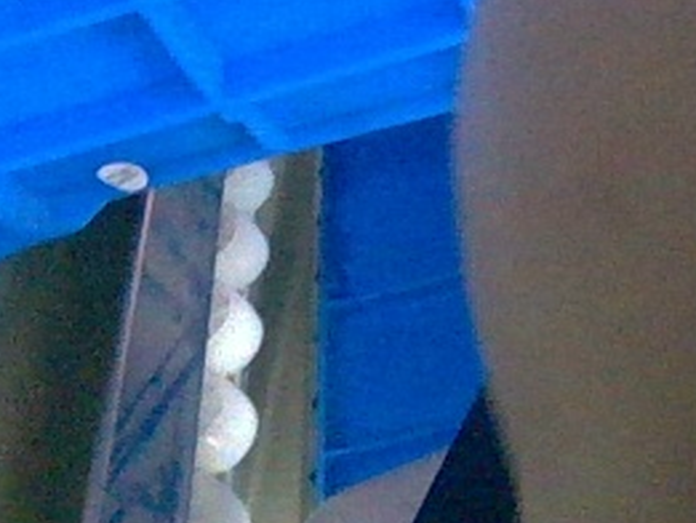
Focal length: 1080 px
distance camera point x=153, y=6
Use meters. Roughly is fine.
0.15 m
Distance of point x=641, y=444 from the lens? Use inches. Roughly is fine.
2 in
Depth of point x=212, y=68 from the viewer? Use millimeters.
166 mm
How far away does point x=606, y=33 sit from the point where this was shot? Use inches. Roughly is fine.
2 in
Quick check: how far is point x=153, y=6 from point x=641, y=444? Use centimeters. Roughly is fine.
11 cm
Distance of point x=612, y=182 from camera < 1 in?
nope
